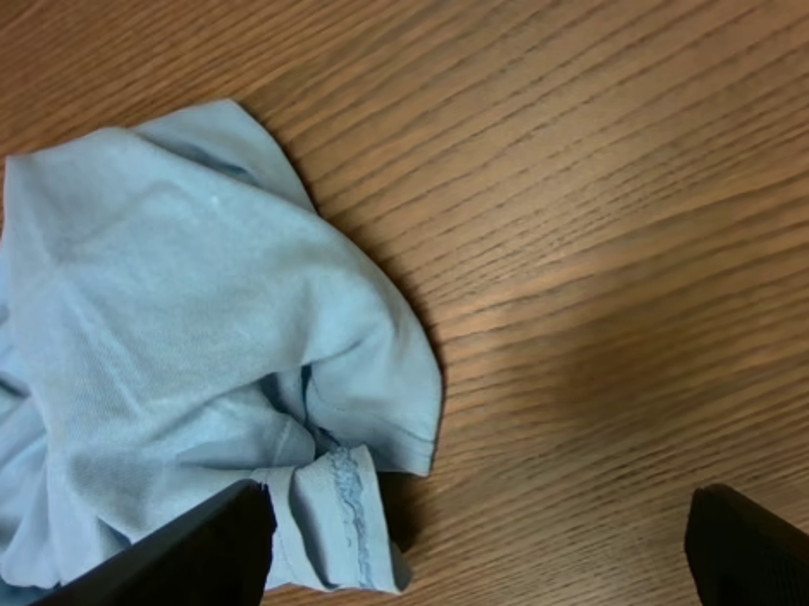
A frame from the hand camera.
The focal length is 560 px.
How far in the gripper's pointing direction does the blue fabric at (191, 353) lie beyond the fingertips?
A: 10.8 cm
B: 17.0 cm
C: 6.9 cm
A: 10.8 cm
